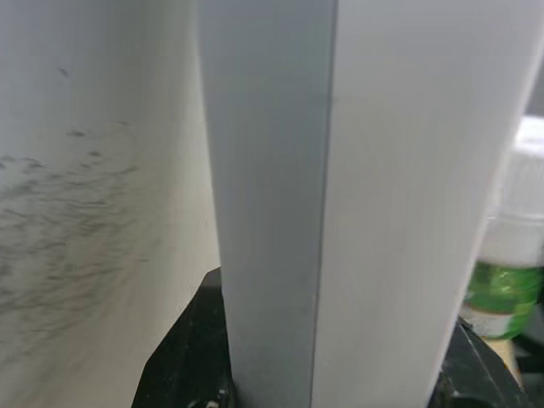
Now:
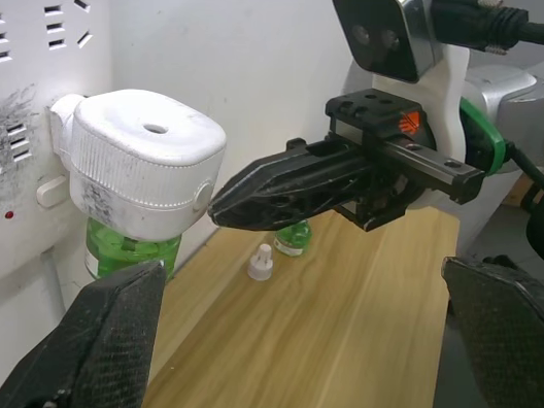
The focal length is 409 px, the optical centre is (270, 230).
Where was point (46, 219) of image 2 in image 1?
hidden
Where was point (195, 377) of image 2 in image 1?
out of view
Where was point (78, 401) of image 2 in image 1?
on the gripper
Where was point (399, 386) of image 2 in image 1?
out of view
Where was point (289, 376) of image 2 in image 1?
out of view
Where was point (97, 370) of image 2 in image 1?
on the gripper
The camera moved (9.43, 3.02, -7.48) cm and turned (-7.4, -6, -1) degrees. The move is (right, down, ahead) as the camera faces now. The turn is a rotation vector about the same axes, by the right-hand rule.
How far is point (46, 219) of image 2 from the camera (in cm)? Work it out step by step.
In image 1: hidden, so can't triangulate
Depth by eye ≈ 21.9 cm
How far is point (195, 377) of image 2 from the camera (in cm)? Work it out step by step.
In image 1: out of view, so can't triangulate
Depth by eye ≈ 35.0 cm
